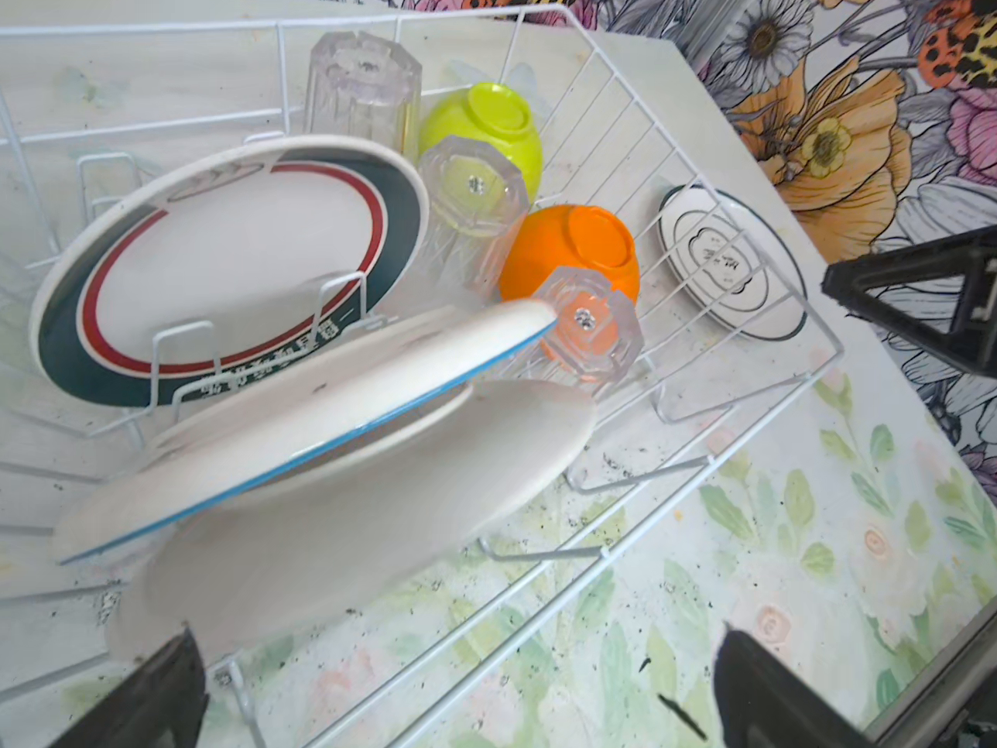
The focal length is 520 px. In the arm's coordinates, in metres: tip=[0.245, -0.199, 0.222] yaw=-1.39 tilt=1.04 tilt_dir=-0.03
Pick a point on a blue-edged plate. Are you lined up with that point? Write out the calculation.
Blue-edged plate: pixel (317, 404)
Going straight down, the gripper lands at: (322, 693)
Gap right in the picture ≈ -0.029 m
Gap up in the picture ≈ 0.056 m
Picture right, in the arm's axes = (cos(yaw), sin(yaw)) = (cos(-1.39), sin(-1.39)) = (0.180, -0.984)
Picture up, in the arm's axes = (-sin(yaw), cos(yaw)) = (0.984, 0.180)
Move = gap right × picture right + gap up × picture up = -0.029 × (0.180, -0.984) + 0.056 × (0.984, 0.180) = (0.050, 0.039) m
Goal = tip + move = (0.245, -0.199) + (0.050, 0.039) = (0.295, -0.160) m
Distance to move = √(0.050² + 0.039²) = 0.063 m
Lined up (within 0.02 m)? 0.063 ≥ 0.02, so no
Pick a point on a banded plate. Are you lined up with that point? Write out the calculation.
Banded plate: pixel (228, 244)
Going straight down, the gripper lands at: (322, 693)
Gap right in the picture ≈ -0.072 m
Gap up in the picture ≈ 0.153 m
Picture right, in the arm's axes = (cos(yaw), sin(yaw)) = (cos(-1.39), sin(-1.39)) = (0.180, -0.984)
Picture up, in the arm's axes = (-sin(yaw), cos(yaw)) = (0.984, 0.180)
Move = gap right × picture right + gap up × picture up = -0.072 × (0.180, -0.984) + 0.153 × (0.984, 0.180) = (0.138, 0.098) m
Goal = tip + move = (0.245, -0.199) + (0.138, 0.098) = (0.383, -0.101) m
Distance to move = √(0.138² + 0.098²) = 0.169 m
Lined up (within 0.02 m)? 0.169 ≥ 0.02, so no
